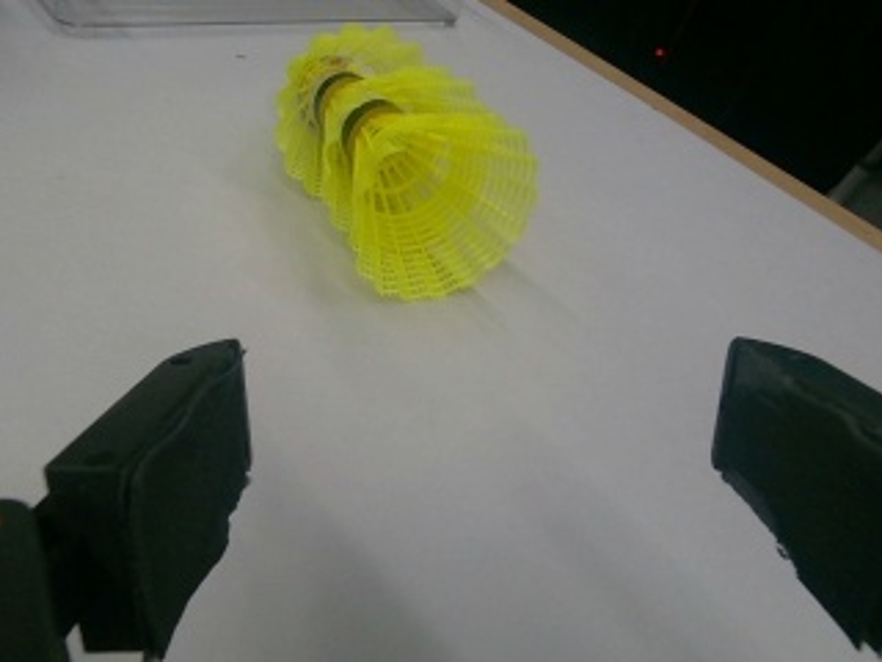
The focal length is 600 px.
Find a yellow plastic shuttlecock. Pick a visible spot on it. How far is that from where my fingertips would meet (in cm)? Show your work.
Where the fingertips would meet: at (476, 366), depth: about 11.2 cm
Yellow plastic shuttlecock: at (420, 164), depth: about 22.2 cm
Ahead = object depth - fingertip depth = 22.2 - 11.2 = 11.0 cm
Right of the fingertips: about -1.2 cm
Down from the fingertips: about -6.8 cm
Distance = sqrt(ahead^2 + right^2 + down^2) = sqrt(11.0^2 + (-1.2)^2 + (-6.8)^2) = 13.0 cm
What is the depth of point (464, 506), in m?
0.15
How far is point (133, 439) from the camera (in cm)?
6.5
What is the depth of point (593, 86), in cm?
39.8
